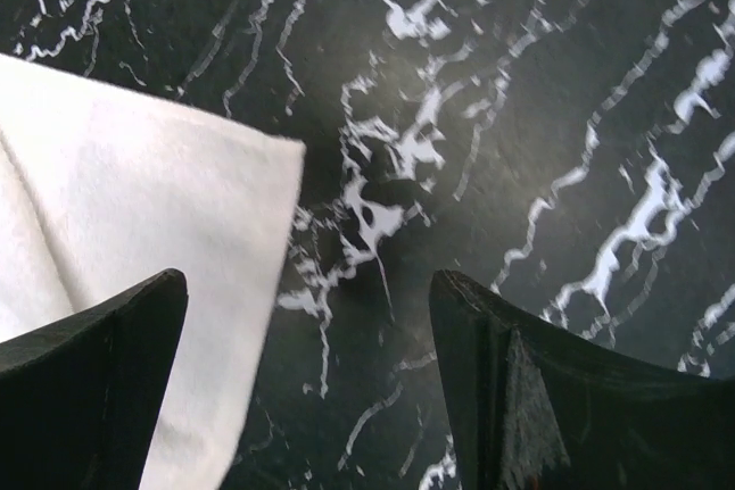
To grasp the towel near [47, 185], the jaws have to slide left.
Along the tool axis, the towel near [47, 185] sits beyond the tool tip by 7.4 cm.
